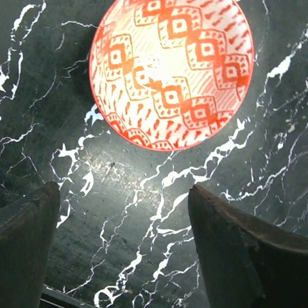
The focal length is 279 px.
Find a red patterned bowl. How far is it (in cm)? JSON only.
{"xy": [172, 70], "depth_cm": 23.6}
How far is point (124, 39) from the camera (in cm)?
21.3
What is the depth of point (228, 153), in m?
0.30
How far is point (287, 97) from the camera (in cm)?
29.4
